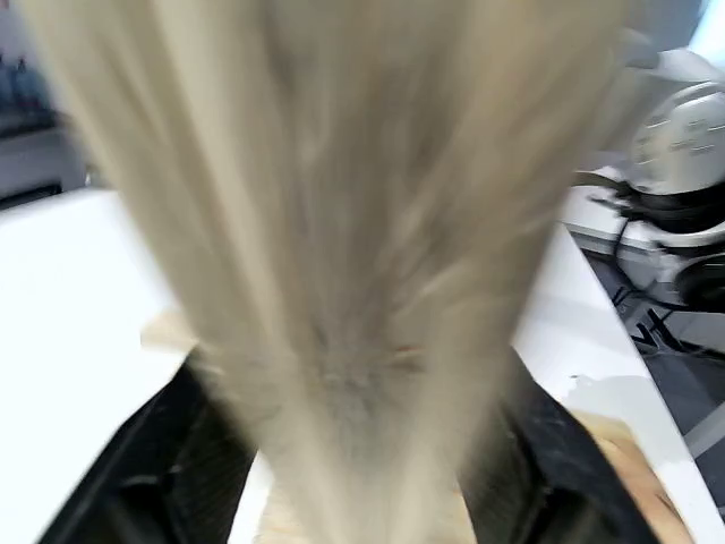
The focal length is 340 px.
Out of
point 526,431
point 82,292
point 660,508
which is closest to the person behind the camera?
point 526,431

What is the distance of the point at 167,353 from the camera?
25.6 cm

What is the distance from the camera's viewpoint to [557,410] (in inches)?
2.53

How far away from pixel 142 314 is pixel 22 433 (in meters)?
0.110

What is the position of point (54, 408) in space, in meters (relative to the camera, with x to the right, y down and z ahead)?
(-0.188, 0.068, 0.209)

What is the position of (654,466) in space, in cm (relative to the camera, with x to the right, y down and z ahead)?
(22.3, 12.9, 26.1)

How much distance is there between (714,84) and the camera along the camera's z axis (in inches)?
6.45

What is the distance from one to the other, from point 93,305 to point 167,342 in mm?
76

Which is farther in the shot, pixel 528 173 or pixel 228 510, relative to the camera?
pixel 228 510

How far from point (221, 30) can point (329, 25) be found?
0.011m

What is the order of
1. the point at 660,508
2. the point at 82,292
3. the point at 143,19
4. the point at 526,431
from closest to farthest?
the point at 143,19, the point at 526,431, the point at 660,508, the point at 82,292

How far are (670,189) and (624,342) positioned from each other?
0.766ft

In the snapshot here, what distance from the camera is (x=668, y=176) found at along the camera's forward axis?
0.667ft

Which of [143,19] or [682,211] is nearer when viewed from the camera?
[143,19]

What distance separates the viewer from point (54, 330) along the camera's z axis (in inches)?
9.96

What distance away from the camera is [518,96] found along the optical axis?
0.039 meters

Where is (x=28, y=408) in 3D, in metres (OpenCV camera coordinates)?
(-0.201, 0.067, 0.205)

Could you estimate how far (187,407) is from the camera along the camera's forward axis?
0.061m

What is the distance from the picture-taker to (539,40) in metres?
0.036

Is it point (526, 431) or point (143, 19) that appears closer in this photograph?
point (143, 19)

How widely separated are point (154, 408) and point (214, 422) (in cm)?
1.1

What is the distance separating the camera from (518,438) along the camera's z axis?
59 mm
